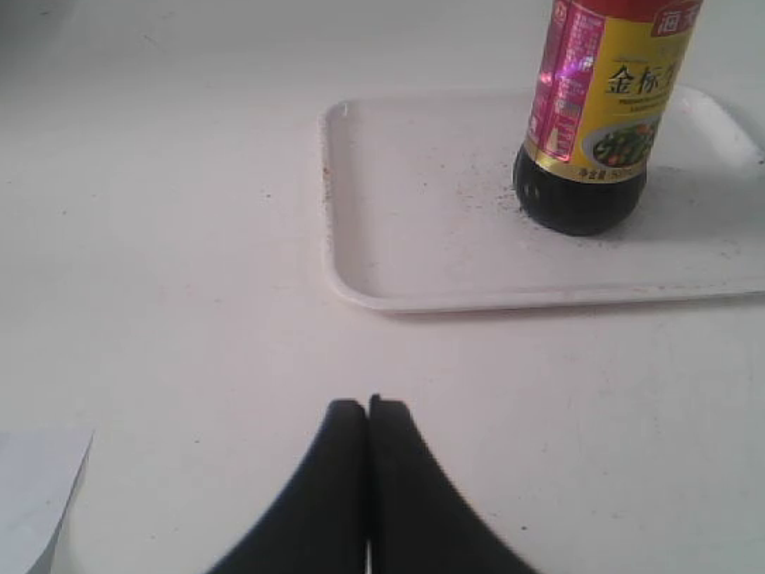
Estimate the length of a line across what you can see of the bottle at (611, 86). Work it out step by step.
Real size ≈ 5.8 cm
Edges: (542, 64), (666, 104)
Size in pixels = √((666 - 542)² + (104 - 64)²) = 130 px
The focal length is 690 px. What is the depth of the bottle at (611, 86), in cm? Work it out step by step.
Distance = focal length × real size / size in pixels = 690 × 5.8 / 130 = 30.8 cm
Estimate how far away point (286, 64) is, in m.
0.52
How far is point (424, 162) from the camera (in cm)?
41.7
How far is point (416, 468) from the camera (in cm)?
9.2
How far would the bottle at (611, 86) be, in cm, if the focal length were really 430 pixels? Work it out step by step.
Distance = focal length × real size / size in pixels = 430 × 5.8 / 130 = 19.2 cm
